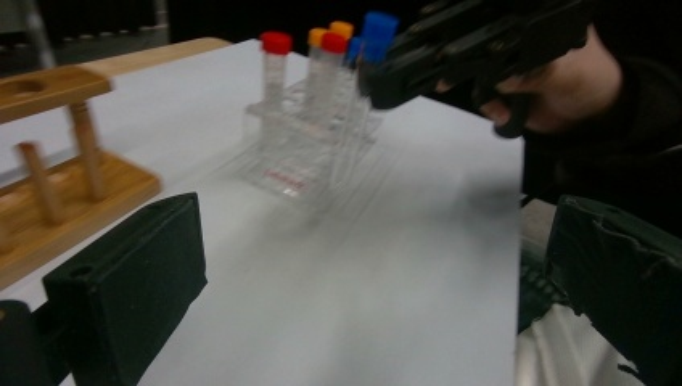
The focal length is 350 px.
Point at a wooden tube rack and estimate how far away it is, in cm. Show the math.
Position in the image: (79, 193)
Endpoints: (26, 177), (156, 177)
Apparent size = 156 − 26 = 130 px
Physical size ≈ 8.5 cm
Distance = focal length × physical size / apparent size = 350 × 8.5 / 130 = 22.9 cm
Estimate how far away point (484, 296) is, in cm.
26.4
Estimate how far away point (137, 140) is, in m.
0.336
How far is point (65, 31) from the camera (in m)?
1.903
